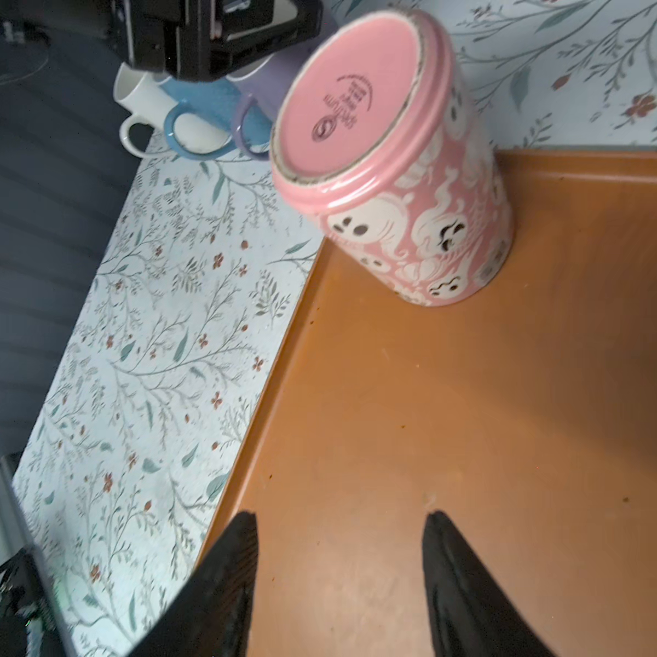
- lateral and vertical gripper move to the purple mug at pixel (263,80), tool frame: left 5.4cm, then up 11.3cm
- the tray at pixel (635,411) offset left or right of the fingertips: right 13.1cm
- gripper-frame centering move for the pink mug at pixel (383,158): right 1.6cm, then up 7.7cm
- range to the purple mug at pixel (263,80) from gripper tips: 28.3cm
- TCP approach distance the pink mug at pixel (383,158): 7.6cm
